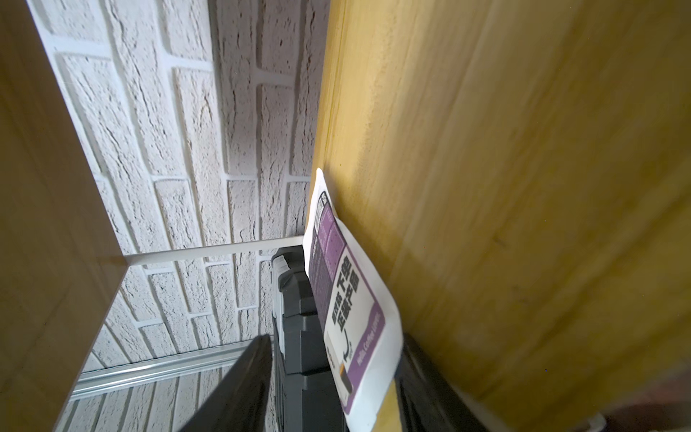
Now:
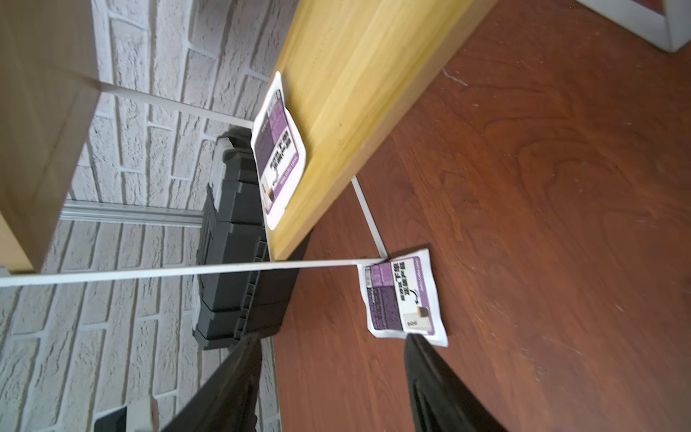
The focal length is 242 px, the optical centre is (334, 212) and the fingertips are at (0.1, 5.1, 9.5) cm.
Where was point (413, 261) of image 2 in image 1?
out of view
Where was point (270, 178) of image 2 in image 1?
[337, 344]
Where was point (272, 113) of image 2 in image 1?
[320, 228]
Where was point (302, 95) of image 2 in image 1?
[361, 190]
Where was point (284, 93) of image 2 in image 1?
[331, 194]
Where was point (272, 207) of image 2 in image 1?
[353, 406]
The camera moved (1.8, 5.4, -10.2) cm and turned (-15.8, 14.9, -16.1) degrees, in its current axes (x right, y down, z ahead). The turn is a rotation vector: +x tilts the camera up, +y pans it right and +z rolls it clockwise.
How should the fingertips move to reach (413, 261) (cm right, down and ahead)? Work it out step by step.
Match in image 1: out of view, so can't triangulate
Estimated depth: about 29.0 cm
Right of the camera: about 9.5 cm
Down from the camera: about 5.6 cm
Offset = (right, down, depth) - fingertips = (9.5, 5.6, 29.0) - (0.1, 5.1, 9.5) = (9.4, 0.5, 19.5) cm
Would the fingertips close on that exact spot? no
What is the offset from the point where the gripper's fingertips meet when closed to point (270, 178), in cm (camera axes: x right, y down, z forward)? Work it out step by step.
Match in image 1: (337, 344)
Lens distortion: small, but non-square pixels can throw off triangulation
Estimated depth: about 24.3 cm
Right of the camera: about -6.4 cm
Down from the camera: about -3.1 cm
Offset = (right, down, depth) - fingertips = (-6.4, -3.1, 24.3) - (0.1, 5.1, 9.5) = (-6.5, -8.2, 14.8) cm
Would the fingertips close on that exact spot? no
